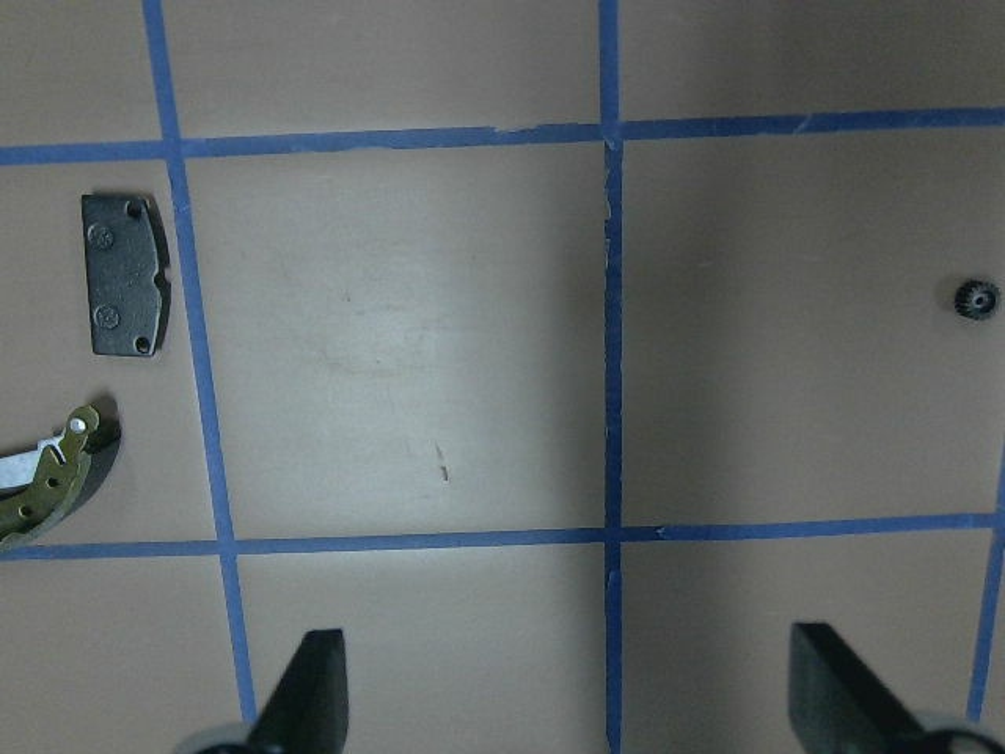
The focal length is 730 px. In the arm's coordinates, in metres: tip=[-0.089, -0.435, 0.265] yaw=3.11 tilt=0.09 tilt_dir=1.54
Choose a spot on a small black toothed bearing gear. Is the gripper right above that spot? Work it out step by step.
Small black toothed bearing gear: pixel (979, 297)
Where the gripper would land: (530, 383)
Error right in the picture: about 0.256 m
Error up in the picture: about 0.045 m
Picture right, in the arm's axes = (cos(yaw), sin(yaw)) = (cos(3.11), sin(3.11)) = (-1.000, 0.032)
Picture up, in the arm's axes = (-sin(yaw), cos(yaw)) = (-0.032, -1.000)
Move = error right * picture right + error up * picture up = 0.256 * (-1.000, 0.032) + 0.045 * (-0.032, -1.000) = (-0.257, -0.037) m
New position = tip + move = (-0.089, -0.435) + (-0.257, -0.037) = (-0.346, -0.472) m
Length of the move = sqrt((-0.257)^2 + (-0.037)^2) = 0.260 m
Lined up (within 0.02 m)? 0.260 >= 0.02, so no
